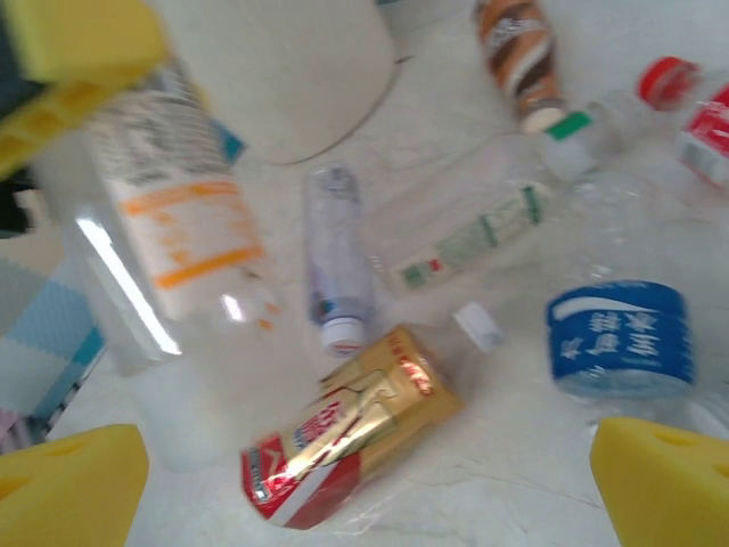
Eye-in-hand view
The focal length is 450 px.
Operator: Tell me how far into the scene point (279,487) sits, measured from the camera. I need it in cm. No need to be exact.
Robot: 26 cm, roughly.
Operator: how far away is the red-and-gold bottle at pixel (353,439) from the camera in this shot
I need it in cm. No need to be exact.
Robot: Looks like 26 cm.
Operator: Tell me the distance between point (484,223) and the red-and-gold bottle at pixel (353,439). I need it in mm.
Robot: Somewhere around 160 mm.
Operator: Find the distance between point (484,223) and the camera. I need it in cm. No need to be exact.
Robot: Maybe 30 cm.
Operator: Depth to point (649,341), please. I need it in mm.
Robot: 203 mm.
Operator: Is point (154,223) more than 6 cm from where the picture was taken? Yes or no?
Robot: yes
